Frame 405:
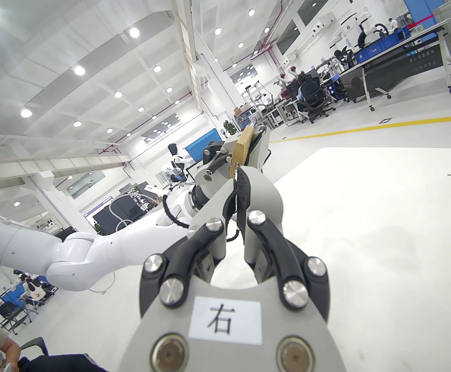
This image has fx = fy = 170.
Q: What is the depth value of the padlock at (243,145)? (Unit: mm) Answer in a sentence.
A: The padlock at (243,145) sits about 149 millimetres away.
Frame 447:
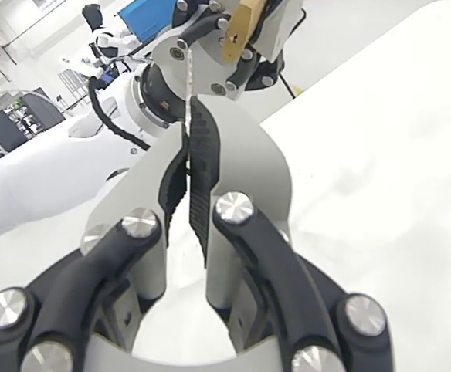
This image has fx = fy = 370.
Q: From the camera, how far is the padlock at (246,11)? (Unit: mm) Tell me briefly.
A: Looks like 215 millimetres.
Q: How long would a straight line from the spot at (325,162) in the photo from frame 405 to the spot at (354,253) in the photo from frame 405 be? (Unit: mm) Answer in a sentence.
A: The distance is about 335 millimetres.
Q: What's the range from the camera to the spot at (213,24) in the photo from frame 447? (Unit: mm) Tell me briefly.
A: Roughly 234 millimetres.
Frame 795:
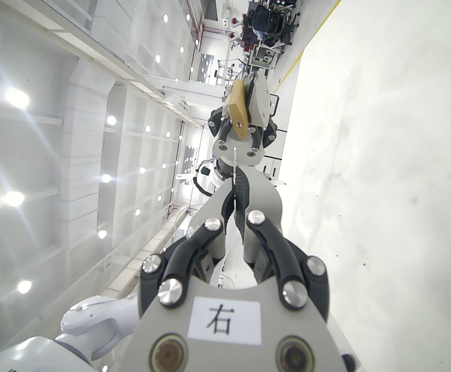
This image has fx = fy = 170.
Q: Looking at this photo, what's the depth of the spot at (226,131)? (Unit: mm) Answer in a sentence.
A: I'd say 203 millimetres.
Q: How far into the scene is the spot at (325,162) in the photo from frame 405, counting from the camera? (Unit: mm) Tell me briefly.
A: Roughly 514 millimetres from the viewpoint.
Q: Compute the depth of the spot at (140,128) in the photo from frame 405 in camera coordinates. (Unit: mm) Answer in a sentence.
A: I'd estimate 6081 millimetres.
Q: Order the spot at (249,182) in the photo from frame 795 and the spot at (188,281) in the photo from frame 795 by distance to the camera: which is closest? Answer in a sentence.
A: The spot at (188,281) in the photo from frame 795 sits closer.
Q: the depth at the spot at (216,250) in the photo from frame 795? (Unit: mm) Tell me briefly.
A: 85 millimetres or so.
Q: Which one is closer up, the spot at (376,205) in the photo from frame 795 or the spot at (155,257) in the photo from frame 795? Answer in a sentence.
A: The spot at (155,257) in the photo from frame 795 is in front.
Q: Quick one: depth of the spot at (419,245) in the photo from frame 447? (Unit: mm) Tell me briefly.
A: 301 millimetres from the camera.
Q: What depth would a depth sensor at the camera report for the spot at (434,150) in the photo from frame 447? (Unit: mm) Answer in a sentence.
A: It's 357 millimetres away.
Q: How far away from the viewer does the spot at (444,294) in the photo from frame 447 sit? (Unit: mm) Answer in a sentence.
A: It's roughly 266 millimetres from the lens.
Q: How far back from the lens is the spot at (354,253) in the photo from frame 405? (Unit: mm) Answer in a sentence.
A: The camera is 241 millimetres from the spot at (354,253) in the photo from frame 405.
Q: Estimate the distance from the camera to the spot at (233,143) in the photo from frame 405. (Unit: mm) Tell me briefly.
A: Approximately 186 millimetres.
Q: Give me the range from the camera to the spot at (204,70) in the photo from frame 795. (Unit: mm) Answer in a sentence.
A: I'd estimate 5754 millimetres.
